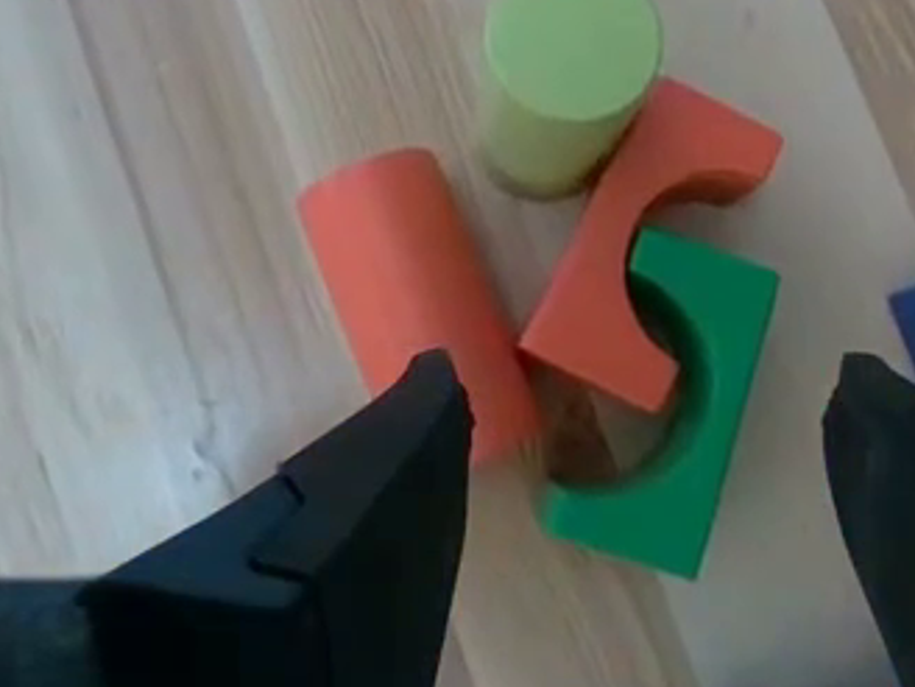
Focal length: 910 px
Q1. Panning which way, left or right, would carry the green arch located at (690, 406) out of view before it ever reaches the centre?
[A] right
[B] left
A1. [B] left

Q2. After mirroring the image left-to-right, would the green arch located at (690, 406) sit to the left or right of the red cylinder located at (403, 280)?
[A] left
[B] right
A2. [A] left

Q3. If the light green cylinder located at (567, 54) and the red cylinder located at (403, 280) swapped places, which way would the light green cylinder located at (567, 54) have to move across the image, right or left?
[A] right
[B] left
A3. [B] left

